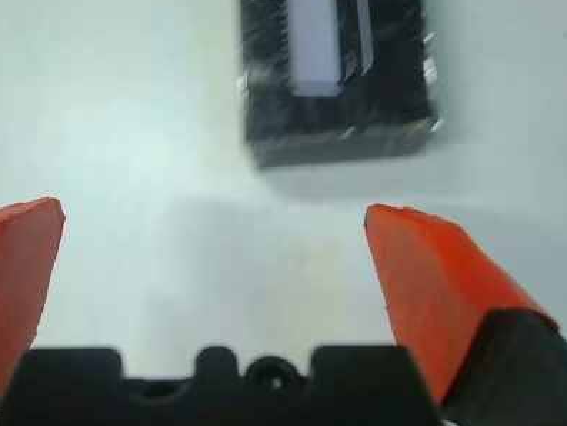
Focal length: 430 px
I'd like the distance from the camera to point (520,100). 15.5 cm
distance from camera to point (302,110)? 13.9 cm
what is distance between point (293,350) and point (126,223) 7.8 cm
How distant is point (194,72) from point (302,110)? 5.8 cm
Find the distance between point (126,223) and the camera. 15.8 cm
